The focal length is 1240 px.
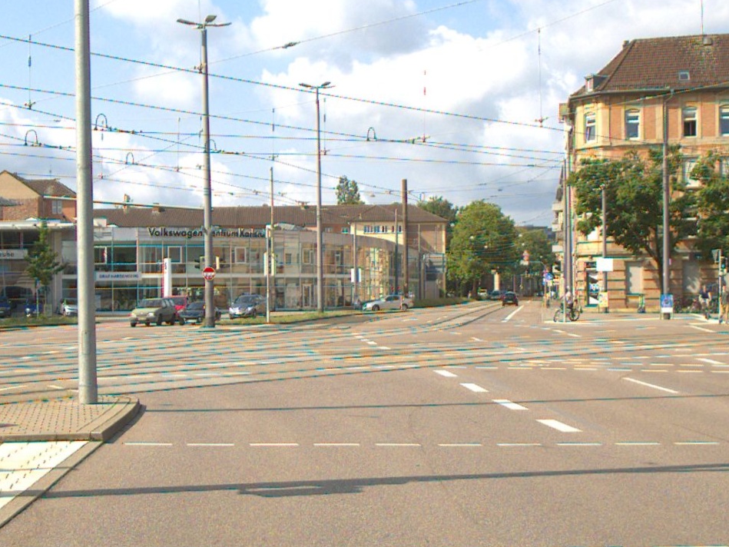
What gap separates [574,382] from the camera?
23.2 metres

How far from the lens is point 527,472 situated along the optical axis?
1163 centimetres

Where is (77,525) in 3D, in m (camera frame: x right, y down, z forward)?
(-1.98, 1.66, 8.39)

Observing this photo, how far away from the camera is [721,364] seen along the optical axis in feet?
92.9

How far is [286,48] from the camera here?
21.7m

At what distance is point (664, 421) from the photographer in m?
16.9

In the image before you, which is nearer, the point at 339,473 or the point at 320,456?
the point at 339,473

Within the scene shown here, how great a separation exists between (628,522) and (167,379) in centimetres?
1507

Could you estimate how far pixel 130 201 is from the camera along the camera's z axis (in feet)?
193

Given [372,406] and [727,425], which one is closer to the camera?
[727,425]

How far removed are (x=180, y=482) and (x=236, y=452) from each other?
223cm

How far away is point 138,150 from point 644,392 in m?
17.2

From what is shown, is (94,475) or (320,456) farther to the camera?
(320,456)

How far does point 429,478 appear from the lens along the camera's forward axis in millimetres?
11021

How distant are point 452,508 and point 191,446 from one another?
440cm

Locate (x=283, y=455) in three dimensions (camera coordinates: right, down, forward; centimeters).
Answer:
(-82, 175, 1245)

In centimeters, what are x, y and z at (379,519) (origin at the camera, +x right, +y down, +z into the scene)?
(11, 167, 887)

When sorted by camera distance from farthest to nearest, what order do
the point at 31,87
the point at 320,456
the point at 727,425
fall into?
1. the point at 31,87
2. the point at 727,425
3. the point at 320,456

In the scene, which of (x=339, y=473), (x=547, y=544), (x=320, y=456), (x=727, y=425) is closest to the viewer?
(x=547, y=544)

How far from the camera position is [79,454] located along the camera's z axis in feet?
39.3

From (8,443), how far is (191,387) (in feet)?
27.2

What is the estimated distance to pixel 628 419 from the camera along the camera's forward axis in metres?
16.8

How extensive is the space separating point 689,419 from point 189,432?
6873 mm
